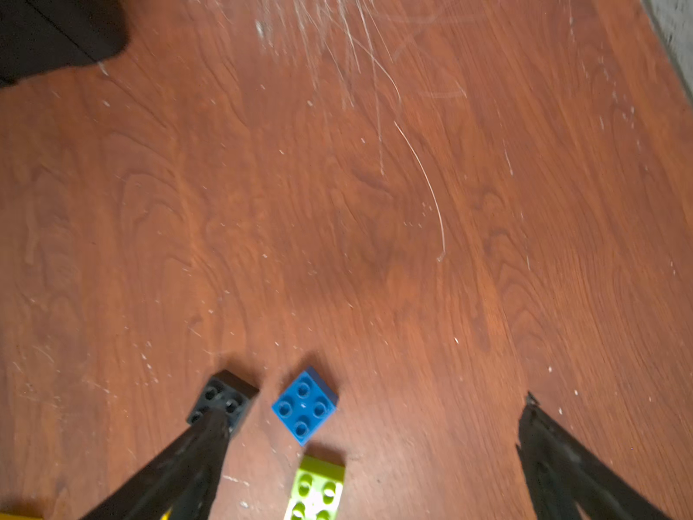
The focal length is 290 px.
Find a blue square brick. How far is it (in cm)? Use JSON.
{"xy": [306, 405], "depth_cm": 19.8}
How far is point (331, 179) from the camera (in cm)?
23.7
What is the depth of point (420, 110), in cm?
25.0
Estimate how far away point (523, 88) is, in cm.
25.8
